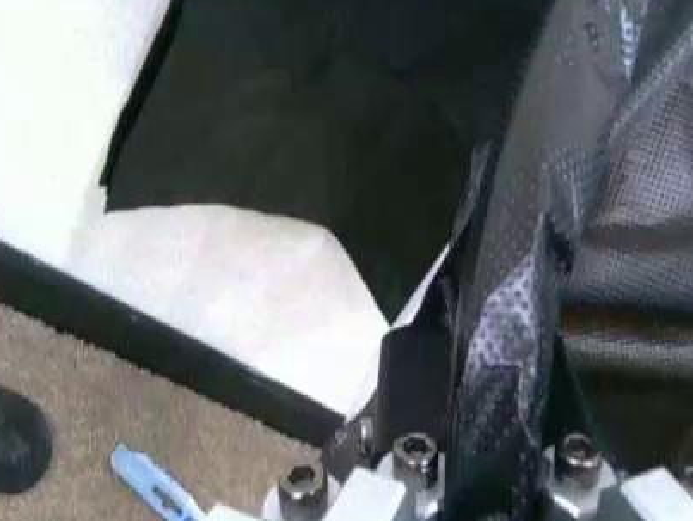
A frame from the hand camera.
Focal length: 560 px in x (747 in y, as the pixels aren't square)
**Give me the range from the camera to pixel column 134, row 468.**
493 mm.

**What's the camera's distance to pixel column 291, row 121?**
I'd estimate 305 mm.

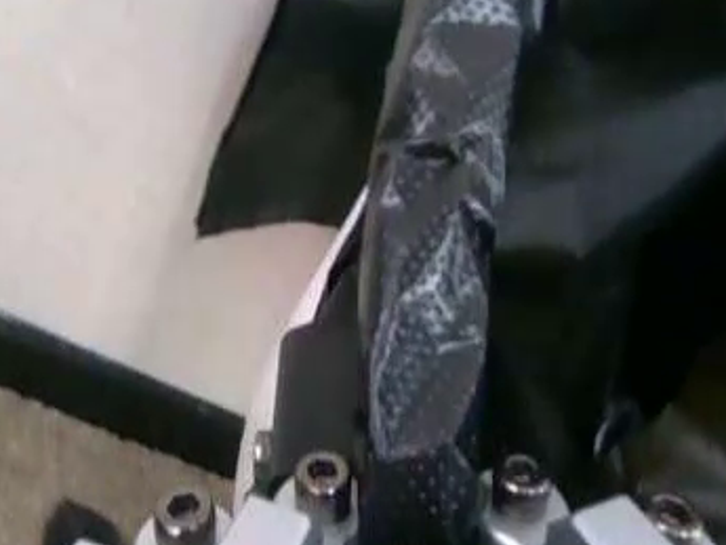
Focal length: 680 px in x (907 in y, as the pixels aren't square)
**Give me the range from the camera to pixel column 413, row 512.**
89 mm.

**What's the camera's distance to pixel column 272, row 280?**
I'd estimate 436 mm.

